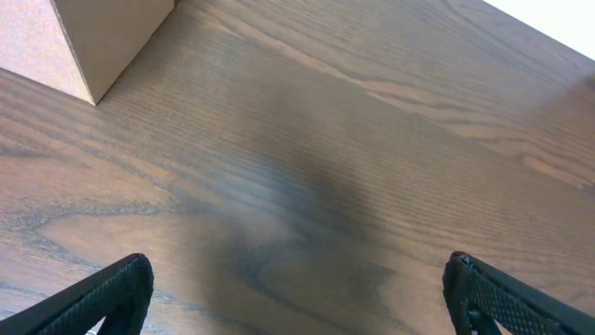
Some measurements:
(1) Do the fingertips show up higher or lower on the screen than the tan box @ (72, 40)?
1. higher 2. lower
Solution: 2
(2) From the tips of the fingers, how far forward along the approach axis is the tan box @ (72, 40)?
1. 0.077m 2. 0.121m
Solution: 2
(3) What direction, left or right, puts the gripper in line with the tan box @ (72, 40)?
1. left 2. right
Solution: 1
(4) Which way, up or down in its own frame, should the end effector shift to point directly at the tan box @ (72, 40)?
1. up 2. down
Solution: 1
